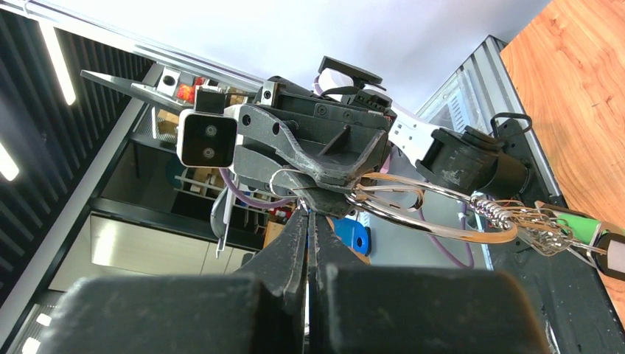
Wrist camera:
> Report the depth value at the spot at 147,240.
364 centimeters
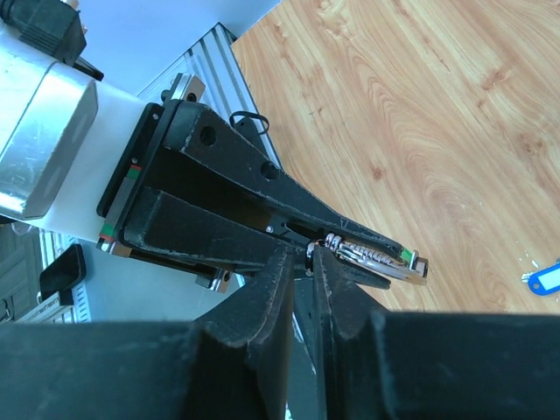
> Report the depth value at the spot at 252,21.
68 centimeters
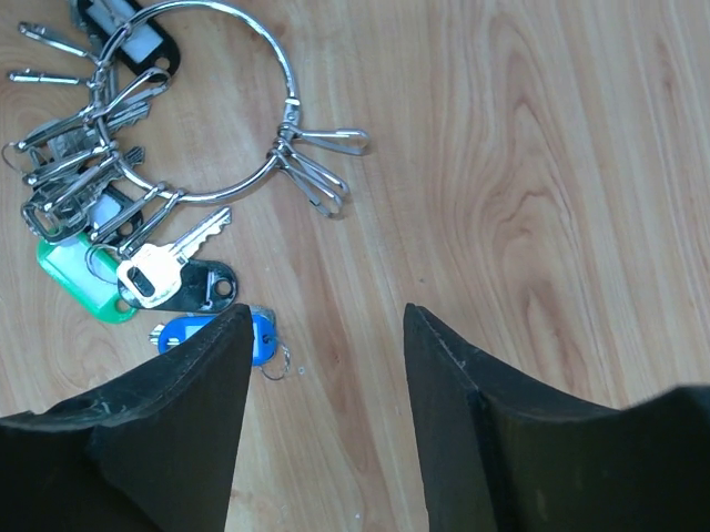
> Report the depth value at the spot at 99,109.
19 centimeters
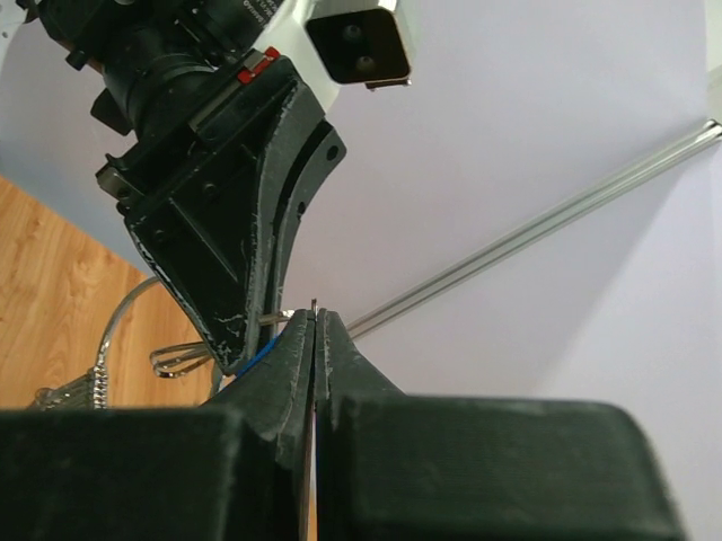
> Report the depth value at the spot at 108,250.
72 centimeters
